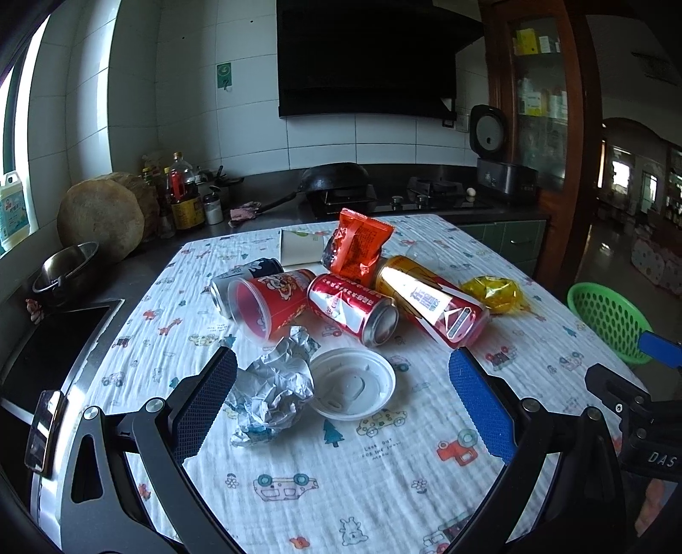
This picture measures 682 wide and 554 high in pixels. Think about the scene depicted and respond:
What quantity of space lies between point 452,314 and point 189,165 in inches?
36.23

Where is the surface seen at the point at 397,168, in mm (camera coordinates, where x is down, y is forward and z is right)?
(-545, 1247, 276)

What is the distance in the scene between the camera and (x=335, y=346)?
318 millimetres

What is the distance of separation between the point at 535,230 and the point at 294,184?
1.17 metres

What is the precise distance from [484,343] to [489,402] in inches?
10.51

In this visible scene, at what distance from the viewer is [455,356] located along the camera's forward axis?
0.346 feet

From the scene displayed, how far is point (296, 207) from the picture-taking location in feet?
3.15

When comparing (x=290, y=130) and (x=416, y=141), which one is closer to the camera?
(x=290, y=130)

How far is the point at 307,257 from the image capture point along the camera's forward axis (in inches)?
19.53

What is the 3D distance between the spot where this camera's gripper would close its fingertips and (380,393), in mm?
149

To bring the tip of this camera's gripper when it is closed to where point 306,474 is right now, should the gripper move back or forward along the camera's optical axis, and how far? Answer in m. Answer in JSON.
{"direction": "forward", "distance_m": 0.045}

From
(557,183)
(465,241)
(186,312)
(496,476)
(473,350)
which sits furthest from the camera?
(557,183)

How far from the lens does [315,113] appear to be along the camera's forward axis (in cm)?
100.4

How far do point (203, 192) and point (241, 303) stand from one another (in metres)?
0.71

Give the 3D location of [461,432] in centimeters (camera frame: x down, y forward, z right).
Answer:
(14.9, 19.9, 11.2)

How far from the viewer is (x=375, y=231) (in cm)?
34.7

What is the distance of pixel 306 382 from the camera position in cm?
22.4

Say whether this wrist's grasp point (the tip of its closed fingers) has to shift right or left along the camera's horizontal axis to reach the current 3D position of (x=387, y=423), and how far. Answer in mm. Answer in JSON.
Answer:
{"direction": "right", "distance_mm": 42}

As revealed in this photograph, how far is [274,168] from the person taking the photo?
44.91 inches

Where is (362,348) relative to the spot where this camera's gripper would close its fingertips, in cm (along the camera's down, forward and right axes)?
(4.9, 16.1, 2.2)

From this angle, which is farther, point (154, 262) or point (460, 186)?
point (460, 186)

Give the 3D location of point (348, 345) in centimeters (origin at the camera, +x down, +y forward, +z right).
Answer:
(8.7, 31.9, 0.6)

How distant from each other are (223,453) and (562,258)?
1440mm

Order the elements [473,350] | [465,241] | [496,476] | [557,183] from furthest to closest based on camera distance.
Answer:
[557,183]
[465,241]
[473,350]
[496,476]

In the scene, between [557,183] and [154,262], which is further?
[557,183]

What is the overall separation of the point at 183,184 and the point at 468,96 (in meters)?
1.49

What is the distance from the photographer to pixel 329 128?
1.10 metres
